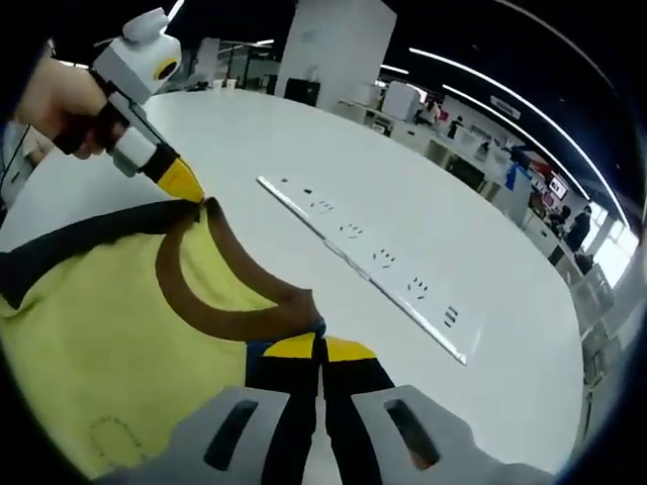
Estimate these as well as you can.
Question: Straight-line distance, the spot at 412,326 to the spot at 205,325?
A) 0.14 m
B) 0.26 m
C) 0.04 m
D) 0.08 m
Answer: A

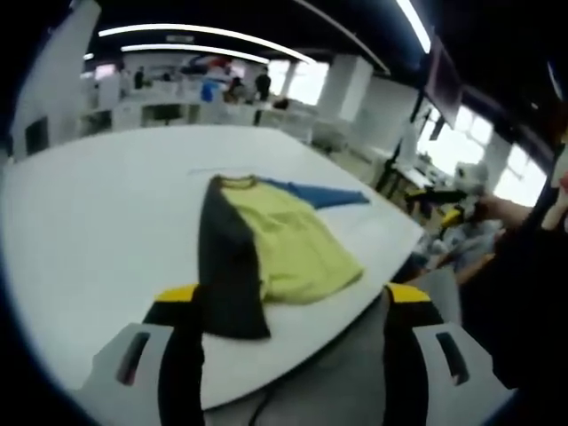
Question: Straight-line distance, the spot at 236,277 to the spot at 319,318?
A) 0.22 m
B) 0.11 m
C) 0.15 m
Answer: C

